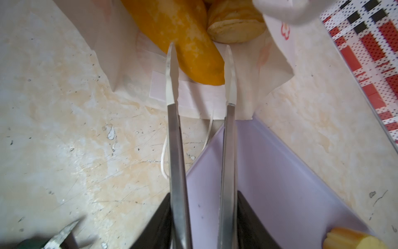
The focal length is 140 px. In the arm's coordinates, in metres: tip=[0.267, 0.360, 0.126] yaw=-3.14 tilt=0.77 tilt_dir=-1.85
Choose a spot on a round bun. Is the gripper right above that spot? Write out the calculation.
Round bun: at (235, 27)
Where the gripper would land: (179, 181)
Gap right in the picture: about 0.053 m
Gap up in the picture: about 0.180 m
Picture right, in the arm's axes = (cos(yaw), sin(yaw)) = (cos(-3.14), sin(-3.14)) = (-1.000, -0.002)
Picture up, in the arm's axes = (-sin(yaw), cos(yaw)) = (0.002, -1.000)
Move = gap right * picture right + gap up * picture up = 0.053 * (-1.000, -0.002) + 0.180 * (0.002, -1.000) = (-0.053, -0.180) m
Target = tip + move = (0.267, 0.360) + (-0.053, -0.180) = (0.214, 0.180) m
Distance to move = sqrt((-0.053)^2 + (-0.180)^2) = 0.188 m
Lined up (within 0.02 m)? 0.188 >= 0.02, so no
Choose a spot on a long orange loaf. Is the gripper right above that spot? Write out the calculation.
Long orange loaf: at (178, 32)
Where the gripper would land: (179, 181)
Gap right in the picture: about -0.017 m
Gap up in the picture: about 0.167 m
Picture right, in the arm's axes = (cos(yaw), sin(yaw)) = (cos(-3.14), sin(-3.14)) = (-1.000, -0.002)
Picture up, in the arm's axes = (-sin(yaw), cos(yaw)) = (0.002, -1.000)
Move = gap right * picture right + gap up * picture up = -0.017 * (-1.000, -0.002) + 0.167 * (0.002, -1.000) = (0.017, -0.167) m
Target = tip + move = (0.267, 0.360) + (0.017, -0.167) = (0.284, 0.193) m
Distance to move = sqrt(0.017^2 + (-0.167)^2) = 0.168 m
Lined up (within 0.02 m)? 0.168 >= 0.02, so no
